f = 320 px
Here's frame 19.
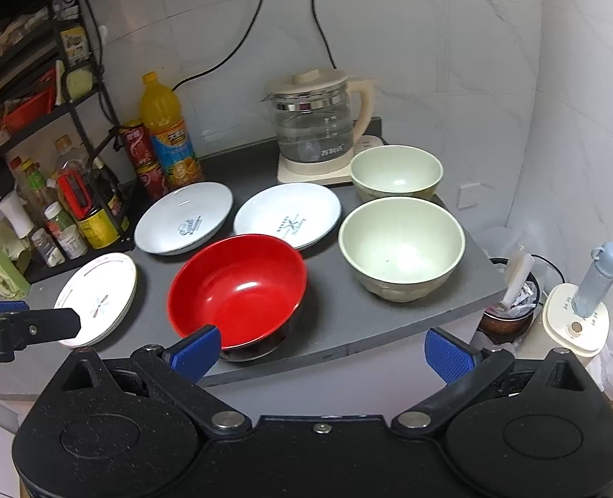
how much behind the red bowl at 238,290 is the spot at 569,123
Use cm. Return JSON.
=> {"estimate_cm": 20}
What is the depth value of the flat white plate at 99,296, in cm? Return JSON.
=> {"estimate_cm": 47}
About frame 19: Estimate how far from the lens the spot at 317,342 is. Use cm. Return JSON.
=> {"estimate_cm": 36}
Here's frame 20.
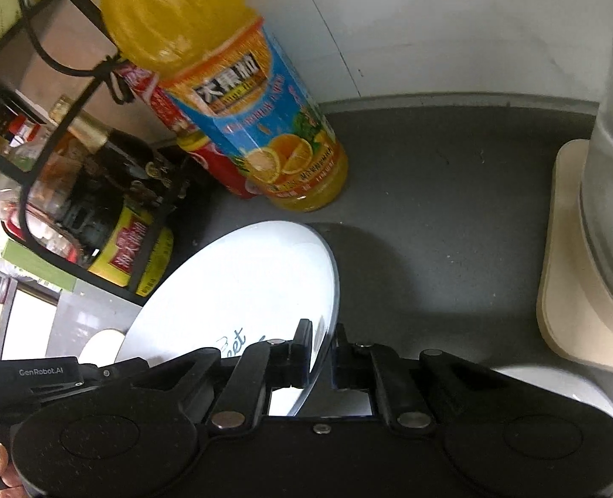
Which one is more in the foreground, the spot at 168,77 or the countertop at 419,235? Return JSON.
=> {"estimate": "spot at 168,77"}
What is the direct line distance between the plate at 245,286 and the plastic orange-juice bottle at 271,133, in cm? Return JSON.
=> {"estimate_cm": 10}
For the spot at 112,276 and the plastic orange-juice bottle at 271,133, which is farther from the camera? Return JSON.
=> {"estimate": "spot at 112,276"}
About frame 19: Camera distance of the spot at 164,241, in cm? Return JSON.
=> {"estimate_cm": 55}
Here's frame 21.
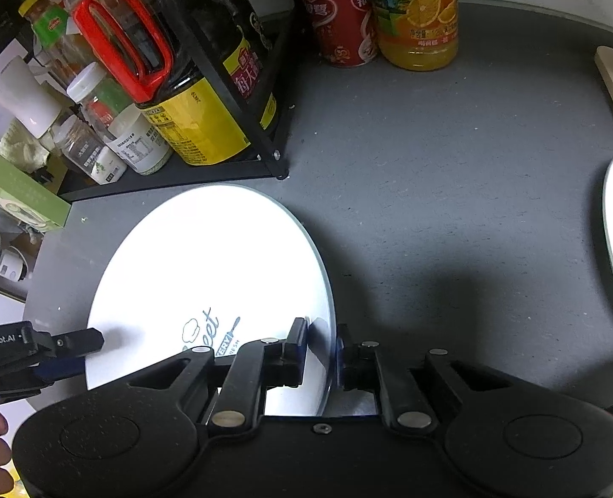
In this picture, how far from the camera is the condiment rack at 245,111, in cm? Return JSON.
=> {"estimate_cm": 19}
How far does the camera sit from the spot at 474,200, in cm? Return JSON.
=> {"estimate_cm": 20}
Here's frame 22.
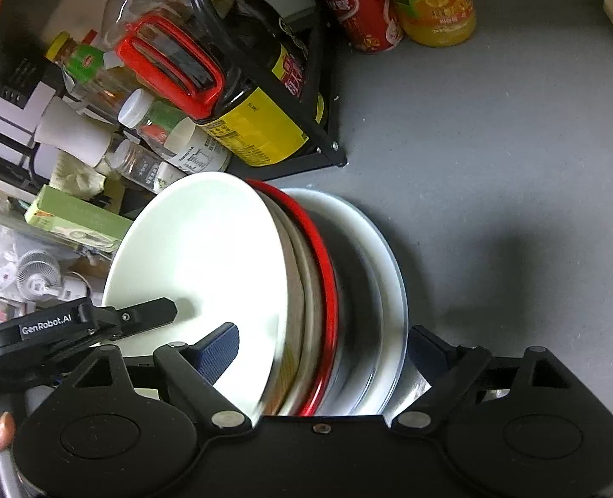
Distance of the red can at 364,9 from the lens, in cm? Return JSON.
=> {"estimate_cm": 24}
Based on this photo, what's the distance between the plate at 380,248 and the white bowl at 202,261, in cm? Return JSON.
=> {"estimate_cm": 11}
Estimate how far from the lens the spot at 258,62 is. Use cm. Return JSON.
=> {"estimate_cm": 16}
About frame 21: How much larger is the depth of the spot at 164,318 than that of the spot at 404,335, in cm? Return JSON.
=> {"estimate_cm": 3}
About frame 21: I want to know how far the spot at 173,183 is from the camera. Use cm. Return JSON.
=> {"estimate_cm": 29}
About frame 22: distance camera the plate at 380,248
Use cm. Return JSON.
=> {"estimate_cm": 19}
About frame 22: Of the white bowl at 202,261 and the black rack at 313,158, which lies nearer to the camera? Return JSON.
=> {"estimate": "white bowl"}
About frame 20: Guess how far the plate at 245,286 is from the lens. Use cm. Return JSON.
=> {"estimate_cm": 20}
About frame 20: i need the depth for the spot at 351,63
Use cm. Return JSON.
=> {"estimate_cm": 22}
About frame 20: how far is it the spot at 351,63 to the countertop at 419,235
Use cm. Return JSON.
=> {"estimate_cm": 15}
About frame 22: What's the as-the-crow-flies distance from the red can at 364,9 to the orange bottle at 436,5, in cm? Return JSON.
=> {"estimate_cm": 7}
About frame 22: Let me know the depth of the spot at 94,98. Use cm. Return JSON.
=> {"estimate_cm": 26}
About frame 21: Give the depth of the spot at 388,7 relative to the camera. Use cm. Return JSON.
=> {"estimate_cm": 20}
